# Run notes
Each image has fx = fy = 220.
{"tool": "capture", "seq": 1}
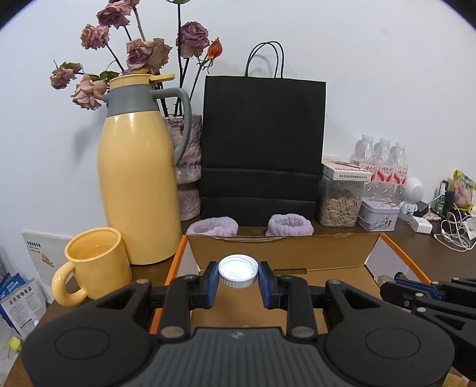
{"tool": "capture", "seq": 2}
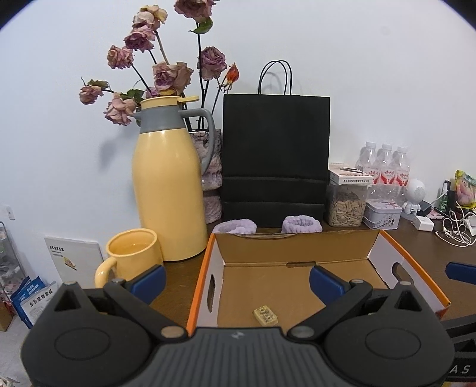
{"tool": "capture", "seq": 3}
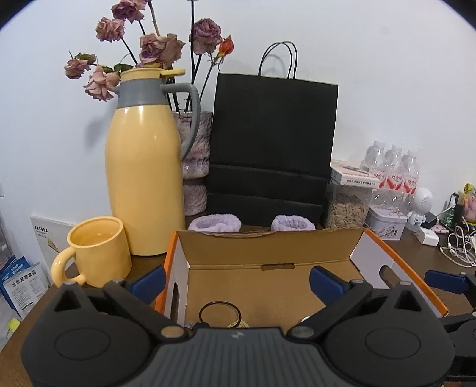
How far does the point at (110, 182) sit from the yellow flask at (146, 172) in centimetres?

6.8

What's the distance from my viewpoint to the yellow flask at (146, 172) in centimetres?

31.1

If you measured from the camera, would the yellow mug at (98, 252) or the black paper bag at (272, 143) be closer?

yellow mug

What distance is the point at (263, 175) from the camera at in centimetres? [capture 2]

52.2

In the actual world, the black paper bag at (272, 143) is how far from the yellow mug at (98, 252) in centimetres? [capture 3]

37.1

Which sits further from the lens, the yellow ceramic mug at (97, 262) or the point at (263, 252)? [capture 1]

point at (263, 252)

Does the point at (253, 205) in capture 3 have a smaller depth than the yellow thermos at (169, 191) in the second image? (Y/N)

N

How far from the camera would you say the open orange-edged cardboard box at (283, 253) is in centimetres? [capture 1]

33.3

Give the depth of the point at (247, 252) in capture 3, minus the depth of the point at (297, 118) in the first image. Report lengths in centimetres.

-6.7

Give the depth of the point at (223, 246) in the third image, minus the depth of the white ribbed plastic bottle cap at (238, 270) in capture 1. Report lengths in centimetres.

19.2

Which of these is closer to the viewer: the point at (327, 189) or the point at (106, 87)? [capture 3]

point at (106, 87)

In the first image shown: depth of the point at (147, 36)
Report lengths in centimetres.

41.0

